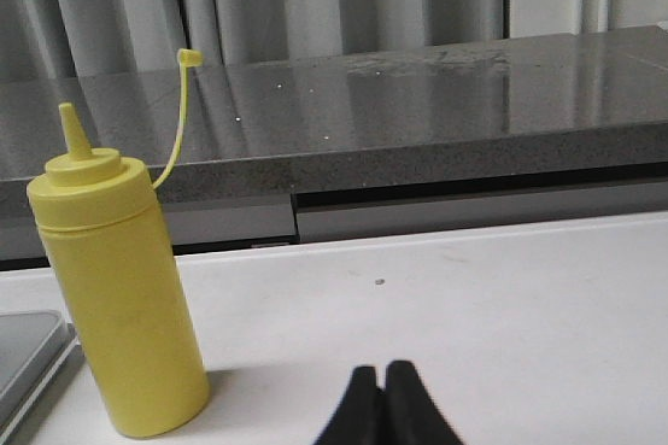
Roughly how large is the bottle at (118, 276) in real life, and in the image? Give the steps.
Actual span ≈ 19.9 cm
Opposite edges: (61, 105), (169, 429)
Apparent span = √((169 − 61)² + (429 − 105)²) = 342 px
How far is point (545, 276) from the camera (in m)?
0.506
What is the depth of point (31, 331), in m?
0.429
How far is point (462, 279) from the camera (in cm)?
51.4
